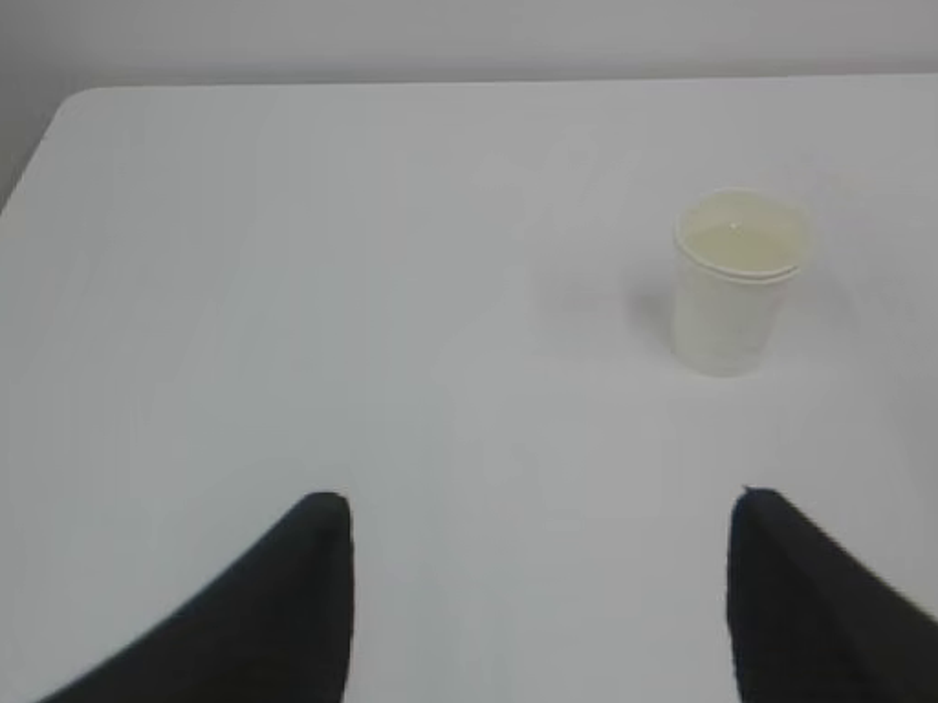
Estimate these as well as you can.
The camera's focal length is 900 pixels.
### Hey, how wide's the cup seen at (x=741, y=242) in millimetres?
56 millimetres

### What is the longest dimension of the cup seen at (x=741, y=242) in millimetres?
100 millimetres

